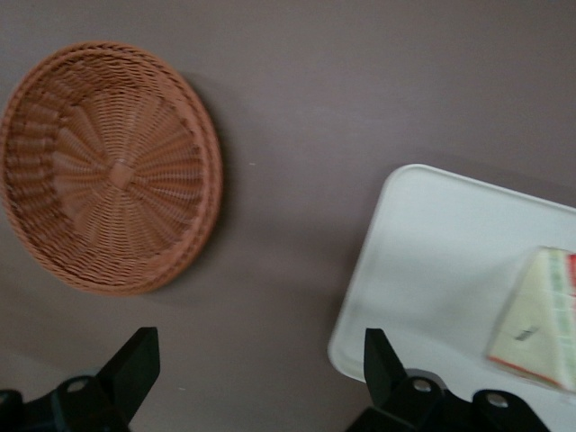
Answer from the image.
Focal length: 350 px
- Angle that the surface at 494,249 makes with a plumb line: 88°
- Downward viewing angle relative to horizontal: 77°
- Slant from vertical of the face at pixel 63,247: 32°
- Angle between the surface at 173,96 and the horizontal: 52°
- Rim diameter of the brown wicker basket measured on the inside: 0.273 m
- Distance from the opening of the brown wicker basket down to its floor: 0.044 m
